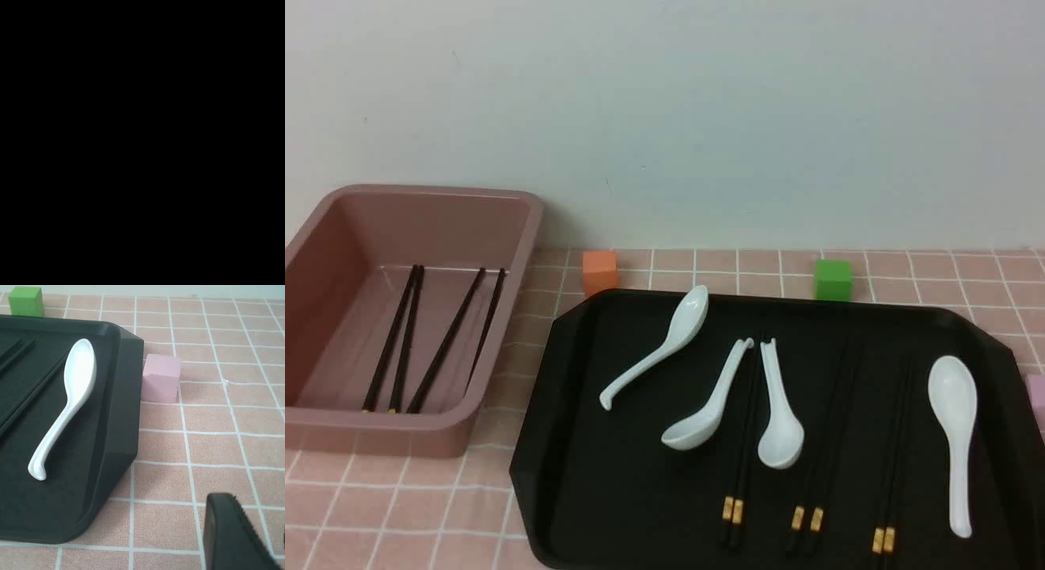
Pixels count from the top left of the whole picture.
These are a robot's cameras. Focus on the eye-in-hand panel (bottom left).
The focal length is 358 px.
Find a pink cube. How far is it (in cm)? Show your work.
Position in the image: (160, 377)
Edge pixels: (158, 402), (163, 354)
Span in the image = sqrt((163 - 158)^2 + (402 - 354)^2) = 48 px
Physical span ≈ 5.0 cm
Depth = focal length * physical span / span in the image = 358 * 5.0 / 48 = 37.3 cm
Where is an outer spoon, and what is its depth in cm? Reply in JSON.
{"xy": [71, 399], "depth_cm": 34.4}
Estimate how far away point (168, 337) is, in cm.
46.4
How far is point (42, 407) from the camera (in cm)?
35.8
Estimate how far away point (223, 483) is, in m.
0.297
